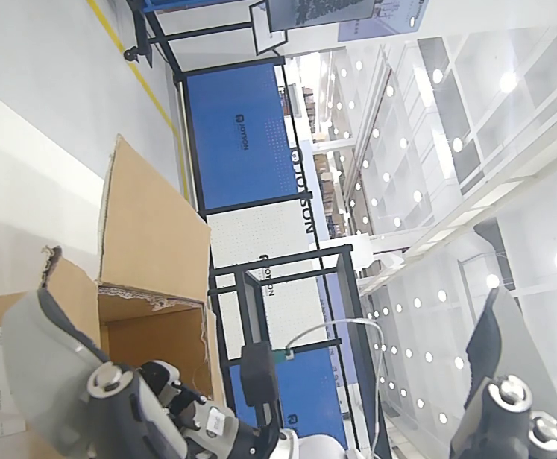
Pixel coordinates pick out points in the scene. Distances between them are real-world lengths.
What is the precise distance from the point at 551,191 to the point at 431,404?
3582 mm

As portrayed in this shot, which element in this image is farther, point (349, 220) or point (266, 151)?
point (349, 220)

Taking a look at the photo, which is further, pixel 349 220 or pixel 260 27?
pixel 349 220

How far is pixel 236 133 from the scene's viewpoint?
12.444ft

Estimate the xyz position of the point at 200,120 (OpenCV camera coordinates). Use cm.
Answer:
(-77.9, -109.8, 386.3)

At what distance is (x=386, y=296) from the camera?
5777mm

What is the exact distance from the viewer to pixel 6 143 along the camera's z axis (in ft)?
1.45

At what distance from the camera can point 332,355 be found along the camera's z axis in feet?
10.40

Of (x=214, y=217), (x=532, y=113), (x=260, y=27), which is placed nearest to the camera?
(x=260, y=27)

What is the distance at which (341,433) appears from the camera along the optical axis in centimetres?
296.0

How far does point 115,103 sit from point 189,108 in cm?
159.0

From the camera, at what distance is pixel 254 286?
127.5cm

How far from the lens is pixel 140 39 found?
2.79 m

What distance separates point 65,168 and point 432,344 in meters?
5.86

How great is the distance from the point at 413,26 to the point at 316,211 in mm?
2175

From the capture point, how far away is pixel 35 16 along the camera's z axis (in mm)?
1696

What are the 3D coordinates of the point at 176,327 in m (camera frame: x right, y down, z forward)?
(-0.158, 0.151, 0.554)

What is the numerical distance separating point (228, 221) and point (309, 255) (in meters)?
2.56

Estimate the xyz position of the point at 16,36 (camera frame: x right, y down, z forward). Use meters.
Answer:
(-1.038, -0.764, 1.544)

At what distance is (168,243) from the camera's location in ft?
1.37

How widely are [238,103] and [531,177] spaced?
12.196ft

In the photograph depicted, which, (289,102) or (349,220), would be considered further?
(349,220)

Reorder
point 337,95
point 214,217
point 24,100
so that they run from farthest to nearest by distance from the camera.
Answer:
point 337,95 → point 214,217 → point 24,100
